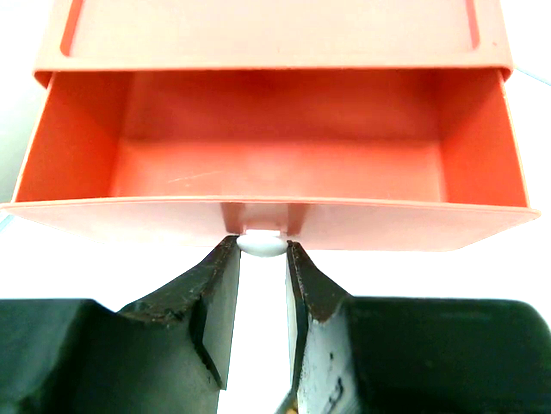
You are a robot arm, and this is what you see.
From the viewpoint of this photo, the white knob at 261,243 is 13 centimetres away.
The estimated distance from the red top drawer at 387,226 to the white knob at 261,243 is 5 centimetres.
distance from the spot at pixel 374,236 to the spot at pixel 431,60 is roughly 7 centimetres
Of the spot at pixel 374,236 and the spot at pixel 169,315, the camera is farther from the spot at pixel 374,236.
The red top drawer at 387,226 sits 12 centimetres from the camera.
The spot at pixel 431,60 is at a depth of 12 centimetres.
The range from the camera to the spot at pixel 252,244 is 14 centimetres.
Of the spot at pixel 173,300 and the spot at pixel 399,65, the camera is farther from the spot at pixel 399,65.
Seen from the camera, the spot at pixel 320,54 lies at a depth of 13 centimetres.
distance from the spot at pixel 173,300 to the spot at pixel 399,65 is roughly 11 centimetres
